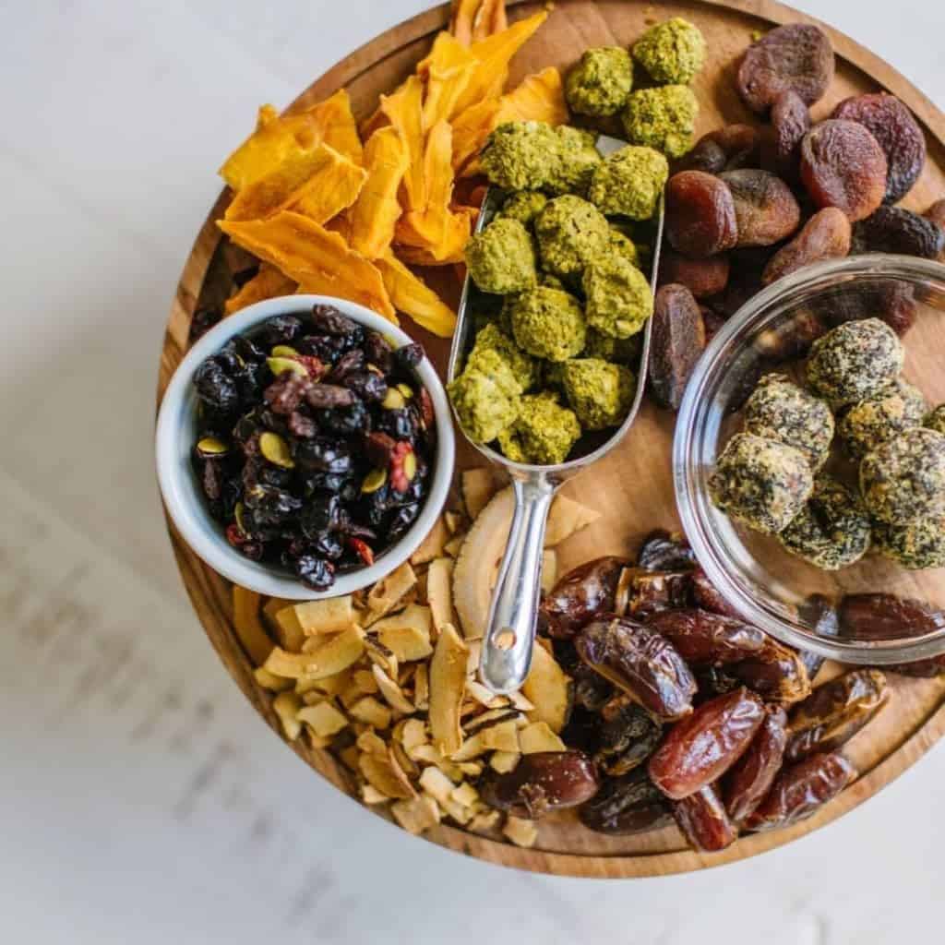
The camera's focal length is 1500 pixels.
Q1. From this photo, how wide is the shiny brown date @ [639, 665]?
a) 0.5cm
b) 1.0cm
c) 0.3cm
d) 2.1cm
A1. d

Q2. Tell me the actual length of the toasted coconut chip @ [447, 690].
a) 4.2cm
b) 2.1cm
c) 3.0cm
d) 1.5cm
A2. a

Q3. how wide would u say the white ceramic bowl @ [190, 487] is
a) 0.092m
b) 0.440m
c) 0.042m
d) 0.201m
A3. a

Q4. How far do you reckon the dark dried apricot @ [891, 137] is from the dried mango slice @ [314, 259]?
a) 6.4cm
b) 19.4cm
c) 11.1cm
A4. b

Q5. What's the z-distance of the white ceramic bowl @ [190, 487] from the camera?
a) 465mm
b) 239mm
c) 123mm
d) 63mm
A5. a

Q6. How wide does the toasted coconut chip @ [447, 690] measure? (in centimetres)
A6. 1.1cm

